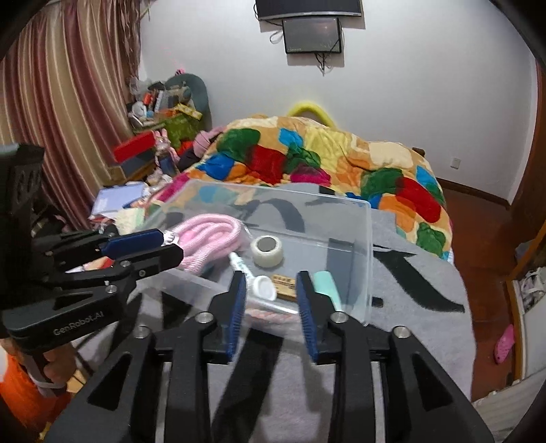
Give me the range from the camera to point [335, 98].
131.0 centimetres
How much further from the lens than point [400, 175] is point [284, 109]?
95.1 centimetres
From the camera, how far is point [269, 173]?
70.6 centimetres
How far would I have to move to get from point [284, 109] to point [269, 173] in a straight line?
111.5 centimetres
